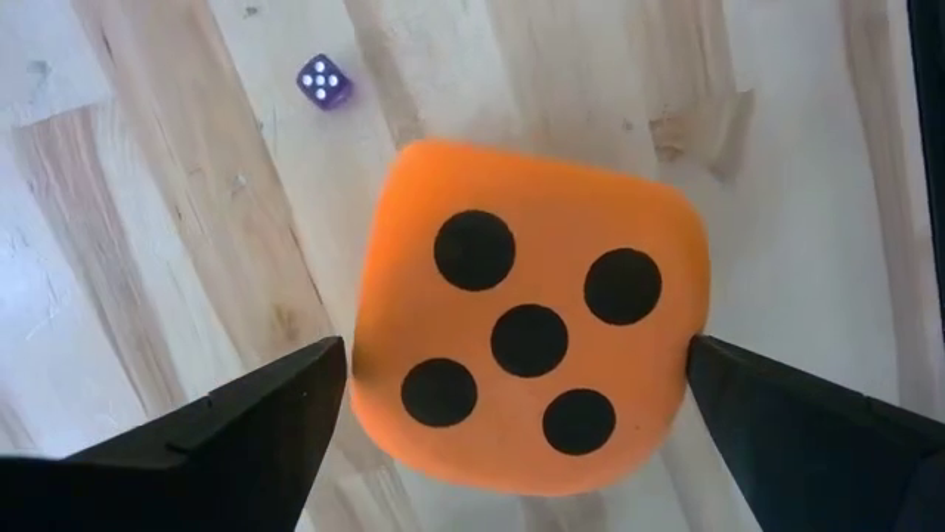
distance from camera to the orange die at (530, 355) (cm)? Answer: Close to 9.8 centimetres.
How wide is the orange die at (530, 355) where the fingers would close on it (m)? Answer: Close to 0.069 metres.
